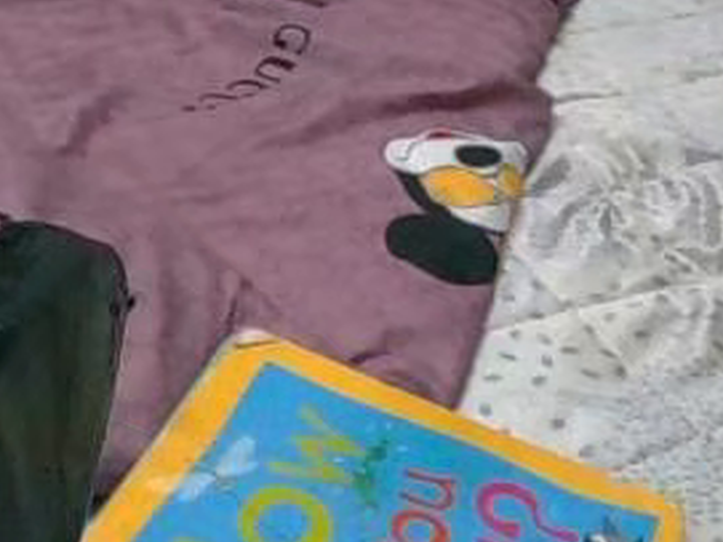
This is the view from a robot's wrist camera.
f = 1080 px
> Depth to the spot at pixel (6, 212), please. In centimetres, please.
I'd say 43.3 centimetres.
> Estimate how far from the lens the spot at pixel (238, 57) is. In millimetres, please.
About 675 millimetres.
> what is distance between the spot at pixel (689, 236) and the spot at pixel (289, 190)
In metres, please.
Best guess: 0.220 metres.
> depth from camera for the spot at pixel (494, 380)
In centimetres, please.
The depth is 48.6 centimetres.
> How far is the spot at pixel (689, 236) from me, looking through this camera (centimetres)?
Around 59.1 centimetres.
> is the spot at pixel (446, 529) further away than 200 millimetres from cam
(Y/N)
Y
